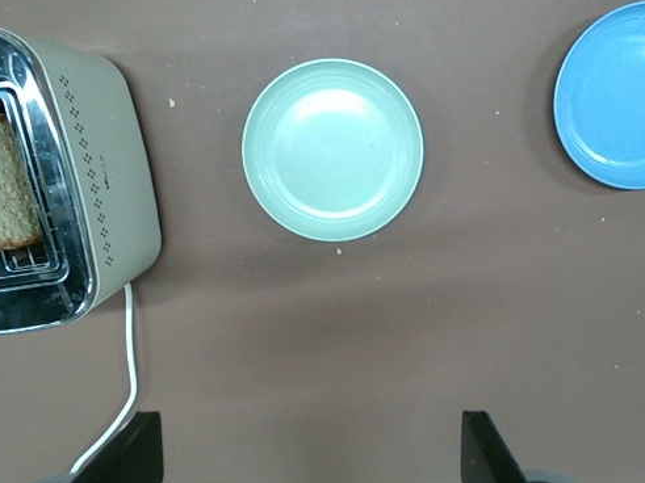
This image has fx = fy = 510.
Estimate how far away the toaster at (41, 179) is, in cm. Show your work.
True size ≈ 24.1 cm
Edge pixels: (41, 41), (41, 327)
Size in pixels = 327 − 41 = 286 px
Distance = focal length × true size / size in pixels = 510 × 24.1 / 286 = 43.0 cm
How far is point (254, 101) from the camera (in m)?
0.569
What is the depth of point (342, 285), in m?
0.615
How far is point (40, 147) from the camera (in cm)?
40.2
